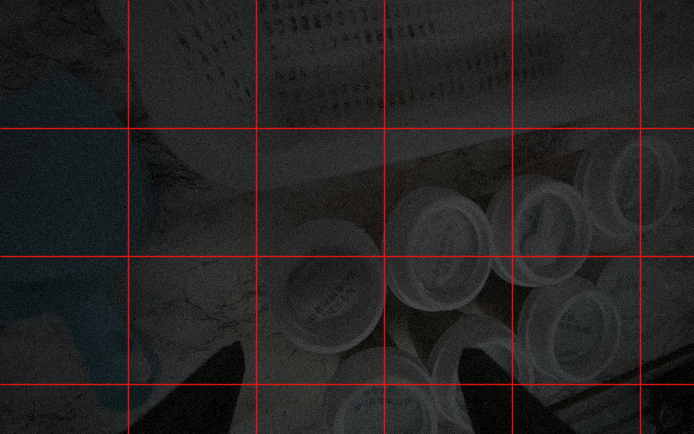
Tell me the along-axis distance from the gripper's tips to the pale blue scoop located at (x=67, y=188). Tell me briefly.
About 98 millimetres, forward only.
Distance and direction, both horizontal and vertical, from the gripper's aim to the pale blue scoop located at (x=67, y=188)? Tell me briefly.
Move 196 millimetres left and 31 millimetres up.
